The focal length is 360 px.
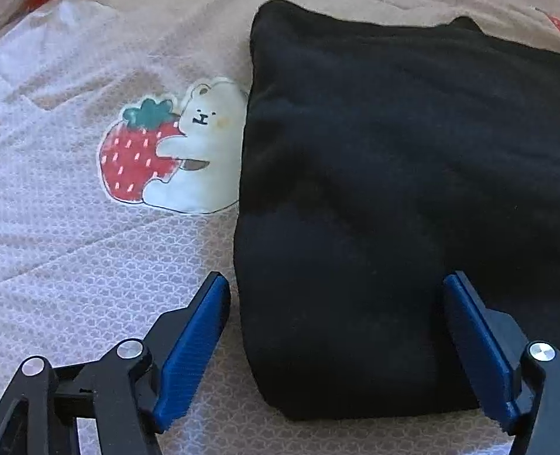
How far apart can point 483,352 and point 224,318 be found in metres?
0.079

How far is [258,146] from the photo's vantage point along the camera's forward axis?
0.455ft

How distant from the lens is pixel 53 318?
122mm

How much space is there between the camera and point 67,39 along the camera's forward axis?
0.228 meters

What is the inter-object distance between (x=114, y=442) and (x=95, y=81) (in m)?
0.216

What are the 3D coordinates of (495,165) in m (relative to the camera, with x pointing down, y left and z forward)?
(-0.023, -0.083, 0.120)

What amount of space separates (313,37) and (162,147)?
3.86 inches

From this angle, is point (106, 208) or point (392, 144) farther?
point (106, 208)

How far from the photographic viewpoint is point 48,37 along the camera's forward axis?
232mm

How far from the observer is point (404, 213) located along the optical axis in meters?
0.112

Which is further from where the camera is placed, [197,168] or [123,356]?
[197,168]

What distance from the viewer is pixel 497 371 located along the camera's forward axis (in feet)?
0.215

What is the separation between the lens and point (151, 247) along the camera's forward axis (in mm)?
143

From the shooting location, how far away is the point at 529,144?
0.429 feet

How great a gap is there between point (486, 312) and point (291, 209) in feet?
0.227

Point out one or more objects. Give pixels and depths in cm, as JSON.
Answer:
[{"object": "black garment", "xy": [479, 191], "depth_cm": 11.5}, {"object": "finely textured printed bed cover", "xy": [40, 238], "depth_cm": 14.3}]

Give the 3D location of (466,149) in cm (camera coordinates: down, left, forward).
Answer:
(-3.0, -7.2, 12.5)
